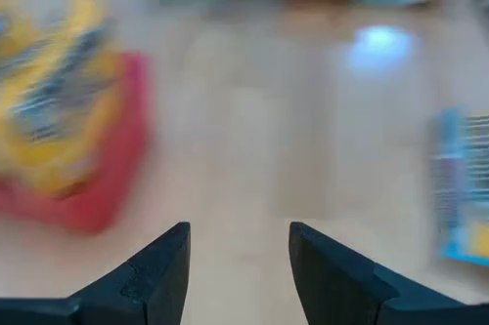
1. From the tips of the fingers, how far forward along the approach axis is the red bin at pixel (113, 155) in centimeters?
Estimated 10.1 centimetres.
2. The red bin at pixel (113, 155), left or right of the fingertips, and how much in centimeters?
Looks like 7.2 centimetres left.
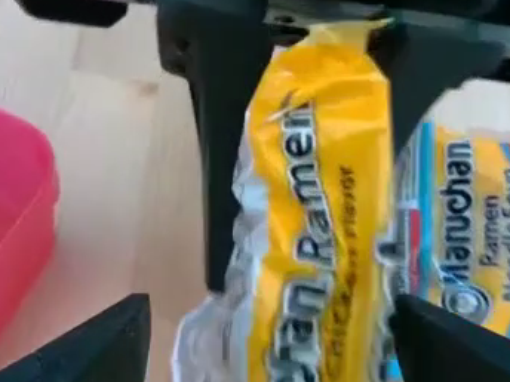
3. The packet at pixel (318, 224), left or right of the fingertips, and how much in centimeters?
Looks like 0.8 centimetres right.
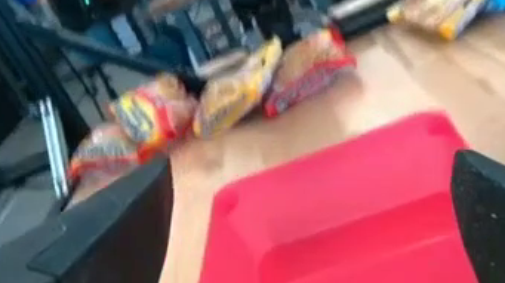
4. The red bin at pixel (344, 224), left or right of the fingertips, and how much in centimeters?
Looks like 5.5 centimetres right.
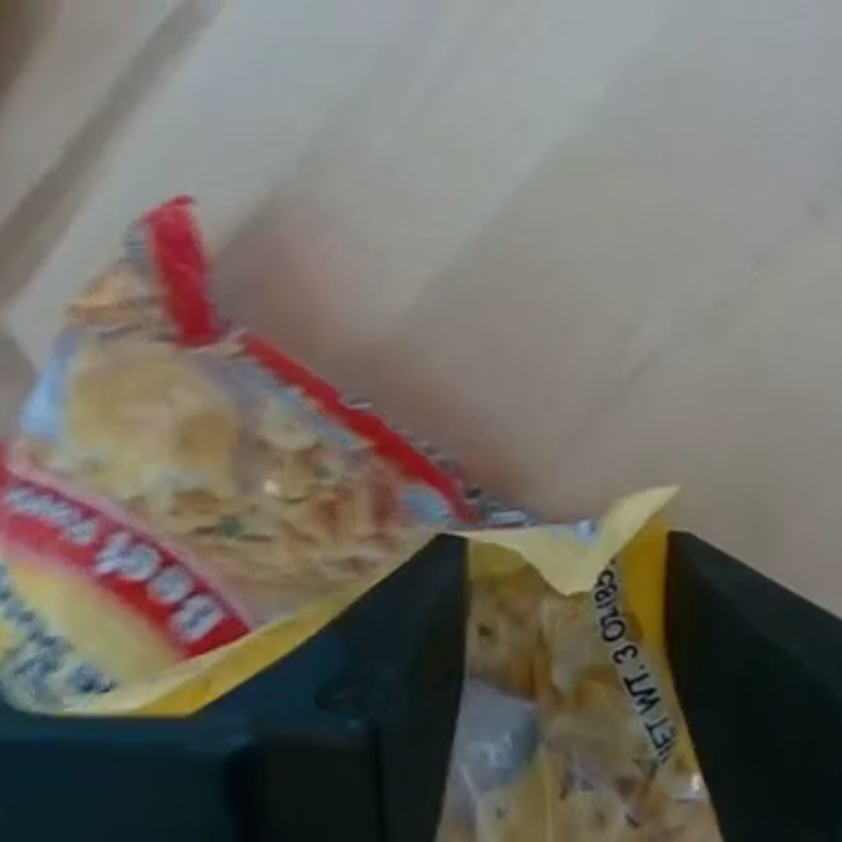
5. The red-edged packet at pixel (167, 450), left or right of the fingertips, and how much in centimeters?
Looks like 6.8 centimetres left.
